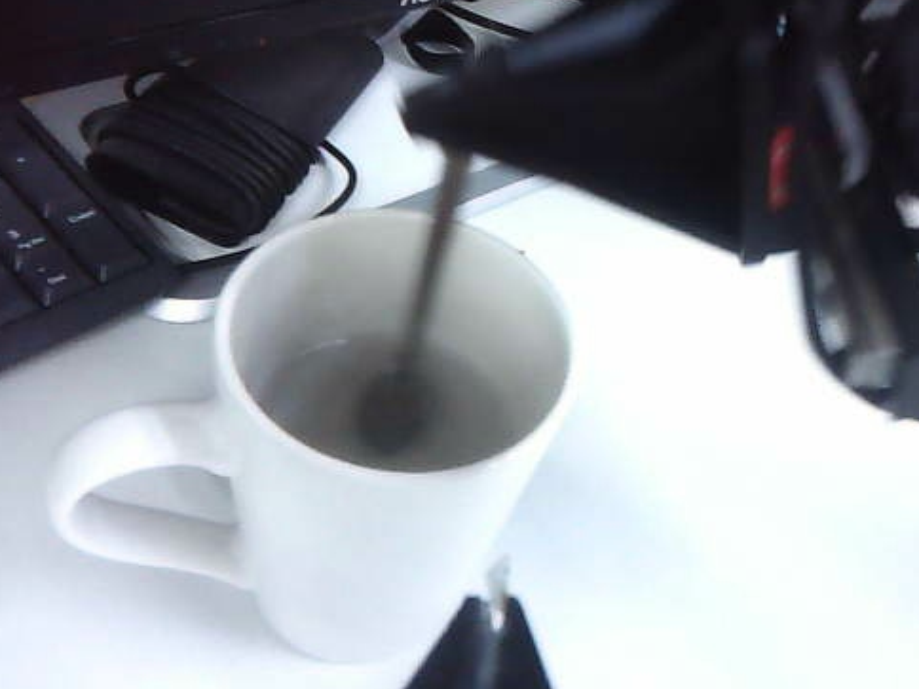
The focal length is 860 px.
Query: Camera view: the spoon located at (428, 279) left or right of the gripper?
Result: Left.
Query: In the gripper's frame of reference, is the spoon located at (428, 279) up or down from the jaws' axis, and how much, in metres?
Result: You'd move 0.032 metres down.
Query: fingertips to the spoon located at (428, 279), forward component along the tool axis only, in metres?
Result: Around 0.137 metres forward.
